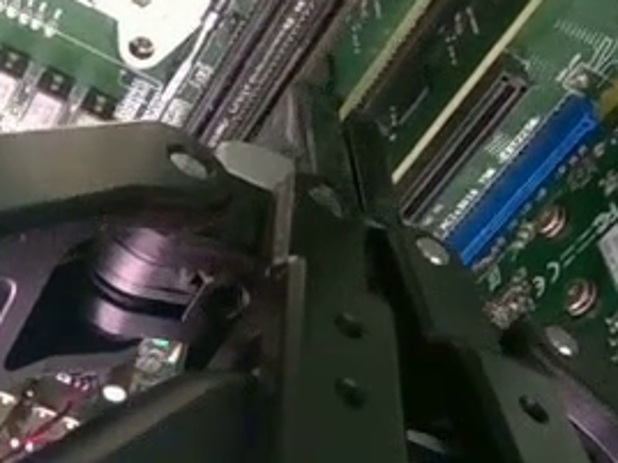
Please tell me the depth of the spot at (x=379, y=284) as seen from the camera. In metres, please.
0.123 meters
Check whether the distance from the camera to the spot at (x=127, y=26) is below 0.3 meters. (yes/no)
Yes
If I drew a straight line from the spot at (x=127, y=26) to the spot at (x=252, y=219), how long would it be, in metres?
0.077 meters
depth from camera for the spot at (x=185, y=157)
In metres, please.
0.118 meters
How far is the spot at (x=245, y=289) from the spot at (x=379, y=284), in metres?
0.019 meters
